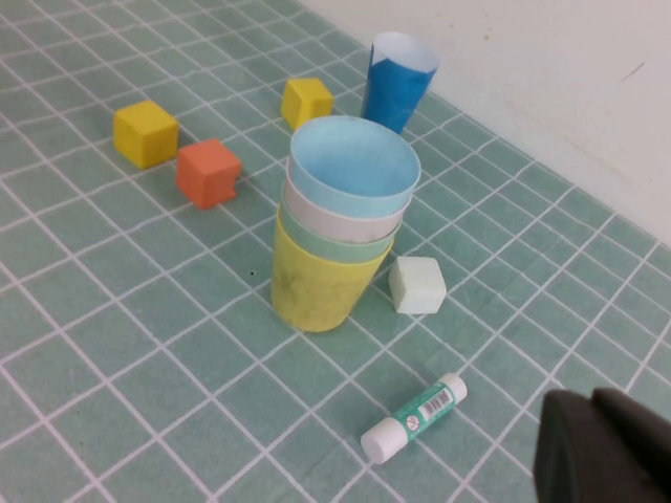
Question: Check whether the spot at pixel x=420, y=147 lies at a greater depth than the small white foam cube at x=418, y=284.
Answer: Yes

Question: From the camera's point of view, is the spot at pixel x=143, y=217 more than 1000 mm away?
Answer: No

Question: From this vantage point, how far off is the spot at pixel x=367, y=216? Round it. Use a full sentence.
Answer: From the viewpoint of this photo, the spot at pixel x=367, y=216 is 36 cm away.

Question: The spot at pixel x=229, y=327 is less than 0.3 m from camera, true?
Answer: No

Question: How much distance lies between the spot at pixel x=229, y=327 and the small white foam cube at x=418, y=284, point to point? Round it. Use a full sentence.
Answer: The distance of the spot at pixel x=229, y=327 from the small white foam cube at x=418, y=284 is about 15 cm.

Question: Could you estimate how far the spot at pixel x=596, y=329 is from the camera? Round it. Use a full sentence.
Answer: Measured from the camera, the spot at pixel x=596, y=329 is 55 cm away.

